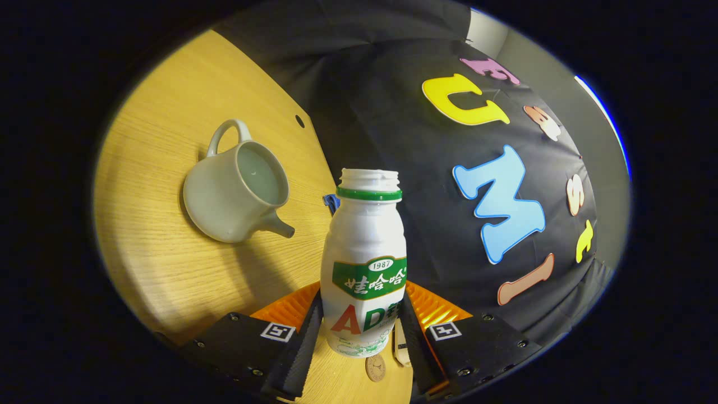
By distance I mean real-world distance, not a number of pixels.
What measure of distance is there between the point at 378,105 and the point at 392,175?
1.712 feet

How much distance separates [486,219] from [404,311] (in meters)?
0.466

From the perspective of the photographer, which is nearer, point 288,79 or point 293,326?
point 293,326

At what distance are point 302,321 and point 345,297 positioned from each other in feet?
0.102

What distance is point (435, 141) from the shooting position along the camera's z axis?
0.465 meters

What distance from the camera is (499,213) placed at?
41.4cm

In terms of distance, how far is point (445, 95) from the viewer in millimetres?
449

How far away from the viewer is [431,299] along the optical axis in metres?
0.101

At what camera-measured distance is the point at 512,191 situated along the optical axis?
15.90 inches

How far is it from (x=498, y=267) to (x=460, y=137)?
0.474 metres

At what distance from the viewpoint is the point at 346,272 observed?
89 millimetres

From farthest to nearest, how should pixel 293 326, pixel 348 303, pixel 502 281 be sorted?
pixel 502 281 → pixel 348 303 → pixel 293 326

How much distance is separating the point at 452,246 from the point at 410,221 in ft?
0.488

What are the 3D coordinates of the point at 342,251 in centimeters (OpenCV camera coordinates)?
(-1.0, 2.7, 9.2)

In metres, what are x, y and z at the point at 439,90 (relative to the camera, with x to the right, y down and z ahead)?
(0.272, -0.455, 0.450)

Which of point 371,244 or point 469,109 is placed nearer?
point 371,244

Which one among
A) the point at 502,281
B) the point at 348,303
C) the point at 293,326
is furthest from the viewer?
the point at 502,281

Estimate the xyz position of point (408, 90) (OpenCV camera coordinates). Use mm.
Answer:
(161, -443, 468)

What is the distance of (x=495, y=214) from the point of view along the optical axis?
0.417 meters

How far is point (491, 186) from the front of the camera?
0.420m

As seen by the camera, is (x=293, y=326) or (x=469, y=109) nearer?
(x=293, y=326)

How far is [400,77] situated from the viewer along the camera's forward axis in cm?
46.3

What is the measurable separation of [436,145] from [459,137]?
8.8 centimetres
